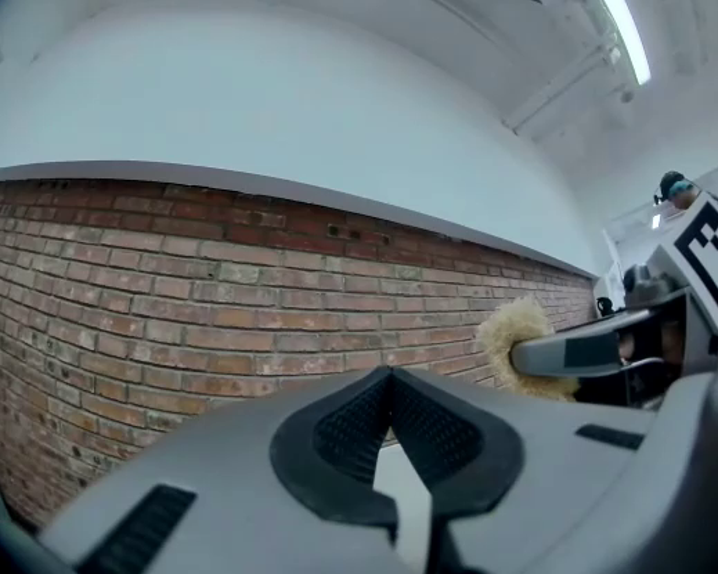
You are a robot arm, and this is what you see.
Out of the spot at (241, 372) and the spot at (559, 363), the one further from the camera is the spot at (241, 372).
Of the spot at (429, 382) and the spot at (454, 322), the more distant from the viewpoint is the spot at (454, 322).
The spot at (454, 408) lies at roughly 0.065 m from the camera.
Taking depth into account, the spot at (462, 307) and the spot at (241, 372) are 0.815 m apart.
The estimated depth of the spot at (480, 221) from the camera is 0.775 m.
The spot at (462, 307) is at a depth of 0.815 m.
The spot at (480, 221) lies at a distance from the spot at (454, 408) of about 0.919 m.
The direct distance between the spot at (454, 322) and the spot at (559, 363) works out to 0.738 m.
